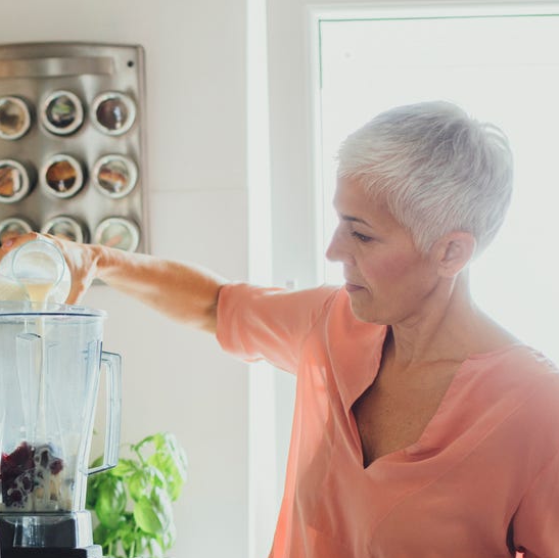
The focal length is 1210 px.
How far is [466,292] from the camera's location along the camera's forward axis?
4.89ft

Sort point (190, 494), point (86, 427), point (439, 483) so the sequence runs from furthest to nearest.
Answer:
point (190, 494) → point (86, 427) → point (439, 483)

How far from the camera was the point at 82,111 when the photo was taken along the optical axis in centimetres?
217

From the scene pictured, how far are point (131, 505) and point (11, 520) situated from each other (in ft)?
2.04

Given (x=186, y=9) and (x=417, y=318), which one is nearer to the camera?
(x=417, y=318)

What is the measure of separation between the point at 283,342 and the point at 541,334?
815 millimetres

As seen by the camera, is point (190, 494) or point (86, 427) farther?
point (190, 494)

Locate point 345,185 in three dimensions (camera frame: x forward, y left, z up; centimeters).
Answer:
(144, -8, 11)

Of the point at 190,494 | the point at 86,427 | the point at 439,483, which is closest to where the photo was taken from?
the point at 439,483

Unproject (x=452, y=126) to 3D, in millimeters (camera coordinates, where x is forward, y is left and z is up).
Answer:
(1418, -199, 176)

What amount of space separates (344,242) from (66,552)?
0.48 m

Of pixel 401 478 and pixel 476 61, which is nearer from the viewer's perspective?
pixel 401 478

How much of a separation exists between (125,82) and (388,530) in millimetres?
1121

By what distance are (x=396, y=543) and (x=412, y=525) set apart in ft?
0.09

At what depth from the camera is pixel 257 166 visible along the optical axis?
2.31 meters

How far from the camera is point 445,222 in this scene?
1.41 metres

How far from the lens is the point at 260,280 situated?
229cm

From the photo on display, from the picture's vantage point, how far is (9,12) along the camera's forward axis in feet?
7.31

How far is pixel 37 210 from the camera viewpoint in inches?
85.5

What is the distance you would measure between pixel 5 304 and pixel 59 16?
84 cm

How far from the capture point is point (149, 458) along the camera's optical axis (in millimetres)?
1995

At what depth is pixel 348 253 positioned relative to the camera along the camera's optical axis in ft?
4.70

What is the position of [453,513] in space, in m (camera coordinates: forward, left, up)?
(1.33, -0.19, -0.26)
